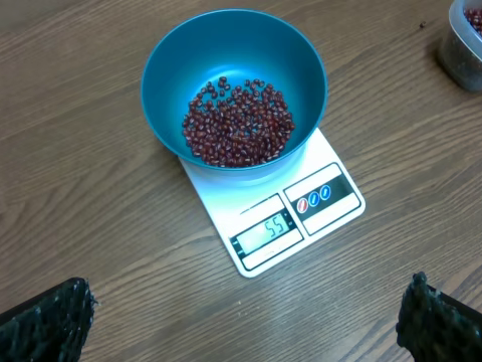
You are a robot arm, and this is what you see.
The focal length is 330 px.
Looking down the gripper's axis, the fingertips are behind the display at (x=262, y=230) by 8.2 in.
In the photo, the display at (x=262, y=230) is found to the right of the gripper.
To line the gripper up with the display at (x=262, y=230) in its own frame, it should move 0.5 in to the right and 4.7 in down.
